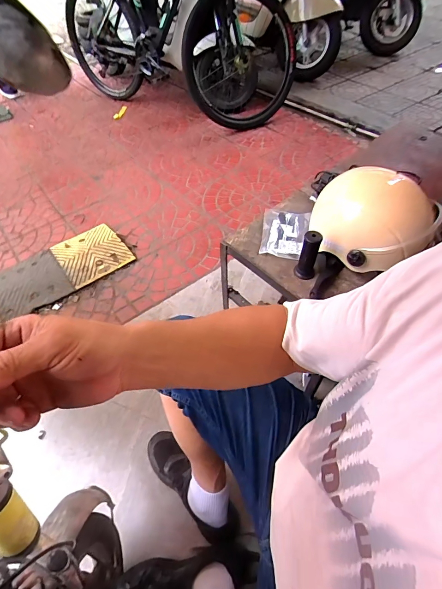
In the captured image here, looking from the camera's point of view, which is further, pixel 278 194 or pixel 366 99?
pixel 366 99

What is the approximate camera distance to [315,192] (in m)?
0.889

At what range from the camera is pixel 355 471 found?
11.61 inches

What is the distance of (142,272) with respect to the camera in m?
1.232

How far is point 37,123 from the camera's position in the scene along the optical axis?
7.312 ft

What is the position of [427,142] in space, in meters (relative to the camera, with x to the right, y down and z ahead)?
(0.651, -0.481, 1.050)

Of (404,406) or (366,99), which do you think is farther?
(366,99)

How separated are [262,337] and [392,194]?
49.3 cm

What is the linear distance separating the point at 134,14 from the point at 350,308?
2.343 m

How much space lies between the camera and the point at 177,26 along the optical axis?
1.979 m

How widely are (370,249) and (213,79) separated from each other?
5.980 feet

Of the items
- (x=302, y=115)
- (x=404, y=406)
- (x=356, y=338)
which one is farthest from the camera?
(x=302, y=115)

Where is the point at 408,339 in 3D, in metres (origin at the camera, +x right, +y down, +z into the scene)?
(0.159, 0.039, 0.282)

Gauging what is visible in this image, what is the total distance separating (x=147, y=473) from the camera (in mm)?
850

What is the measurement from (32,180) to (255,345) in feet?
5.818

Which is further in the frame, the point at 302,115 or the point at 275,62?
the point at 275,62

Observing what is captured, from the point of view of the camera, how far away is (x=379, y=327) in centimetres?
31.1

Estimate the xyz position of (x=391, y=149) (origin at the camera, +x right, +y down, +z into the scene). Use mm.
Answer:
(513, -437, 1000)

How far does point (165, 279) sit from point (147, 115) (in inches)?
55.95

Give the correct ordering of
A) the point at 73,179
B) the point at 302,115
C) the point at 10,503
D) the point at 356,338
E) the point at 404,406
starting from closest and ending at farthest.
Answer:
1. the point at 404,406
2. the point at 356,338
3. the point at 10,503
4. the point at 73,179
5. the point at 302,115

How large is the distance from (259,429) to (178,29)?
2321 mm

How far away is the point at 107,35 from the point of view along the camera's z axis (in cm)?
211.0

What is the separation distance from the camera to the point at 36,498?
848 millimetres
